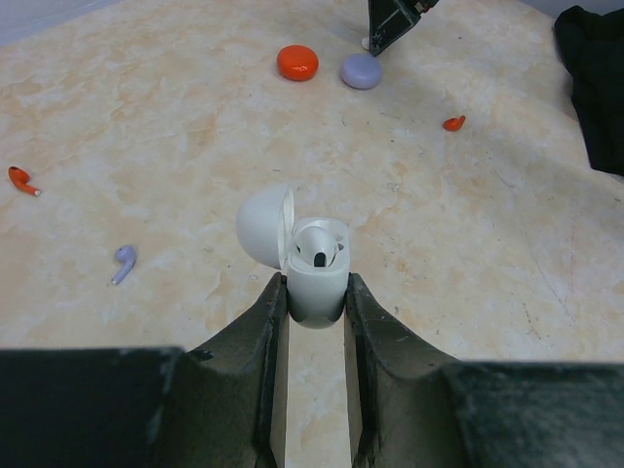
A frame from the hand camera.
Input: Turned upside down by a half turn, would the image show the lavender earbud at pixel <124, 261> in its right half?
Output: yes
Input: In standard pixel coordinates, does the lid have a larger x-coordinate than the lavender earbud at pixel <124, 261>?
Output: yes
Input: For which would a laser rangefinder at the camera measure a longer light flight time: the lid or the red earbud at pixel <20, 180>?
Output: the red earbud
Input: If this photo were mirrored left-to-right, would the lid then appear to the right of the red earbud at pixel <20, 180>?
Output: no
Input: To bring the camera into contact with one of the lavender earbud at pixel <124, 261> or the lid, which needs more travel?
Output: the lavender earbud
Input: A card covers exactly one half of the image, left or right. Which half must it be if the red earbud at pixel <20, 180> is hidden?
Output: left
